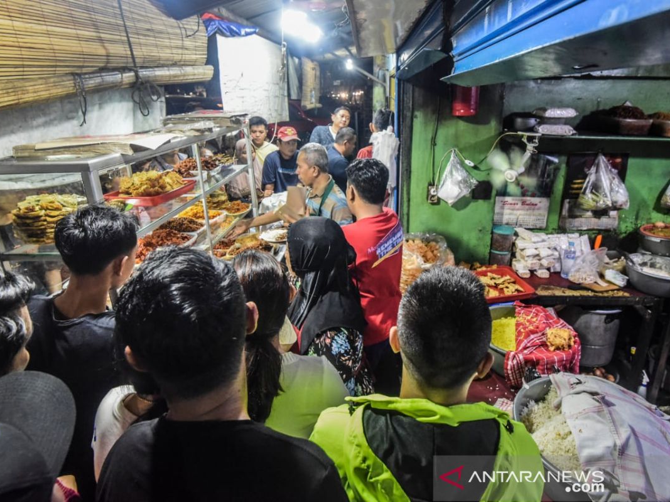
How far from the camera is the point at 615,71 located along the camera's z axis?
3.87 m

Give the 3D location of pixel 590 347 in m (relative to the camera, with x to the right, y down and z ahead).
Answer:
(2.49, 0.94, 3.83)

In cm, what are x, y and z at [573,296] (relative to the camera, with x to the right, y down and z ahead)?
(227, 43, 374)

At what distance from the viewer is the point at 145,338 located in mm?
932

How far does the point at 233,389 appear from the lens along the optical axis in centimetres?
101

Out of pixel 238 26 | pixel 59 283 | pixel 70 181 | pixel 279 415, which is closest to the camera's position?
pixel 279 415

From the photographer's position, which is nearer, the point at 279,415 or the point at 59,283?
the point at 279,415

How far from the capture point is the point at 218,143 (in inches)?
252

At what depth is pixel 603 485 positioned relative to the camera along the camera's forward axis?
5.74 ft

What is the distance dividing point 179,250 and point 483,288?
1163 millimetres

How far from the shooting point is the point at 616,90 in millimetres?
4067

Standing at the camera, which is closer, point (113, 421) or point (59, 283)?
point (113, 421)

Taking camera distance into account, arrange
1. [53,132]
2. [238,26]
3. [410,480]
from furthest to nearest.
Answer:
[238,26]
[53,132]
[410,480]

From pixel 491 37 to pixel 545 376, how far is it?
200 centimetres

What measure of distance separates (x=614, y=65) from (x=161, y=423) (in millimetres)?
1743

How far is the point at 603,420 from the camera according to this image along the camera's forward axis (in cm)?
195

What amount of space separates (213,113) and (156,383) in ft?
12.5

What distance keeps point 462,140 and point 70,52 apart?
147 inches

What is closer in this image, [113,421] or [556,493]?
[113,421]

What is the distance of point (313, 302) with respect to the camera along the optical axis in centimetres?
231

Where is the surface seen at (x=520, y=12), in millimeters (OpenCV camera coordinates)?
(632, -817, 1335)

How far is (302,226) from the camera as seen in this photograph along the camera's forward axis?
2306 millimetres

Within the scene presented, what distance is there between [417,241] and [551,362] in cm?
172
